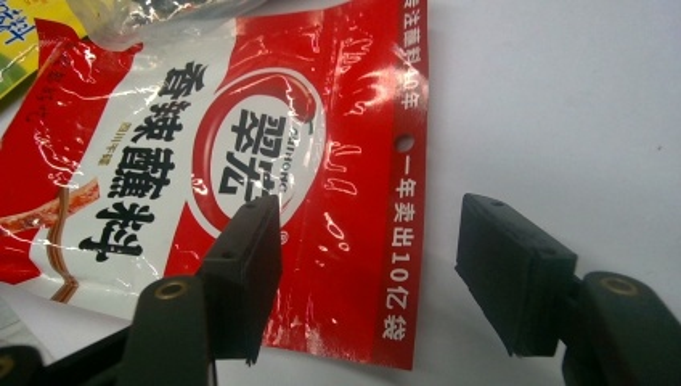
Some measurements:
Input: Give the depth of pixel [195, 176] relative to the camera. I need it in centimetres. Just the number.
Output: 16.2
Input: Report the depth value at pixel [256, 50]. I need it in centimetres. Just the number.
Output: 18.1
Input: What's the depth to pixel [542, 232] in centimetres? Just the number.
Output: 7.5
Input: Range to pixel [649, 71] in centimetres? Just the number.
Output: 13.7
Input: is the camera less than 30cm away from pixel [48, 303]
Output: Yes
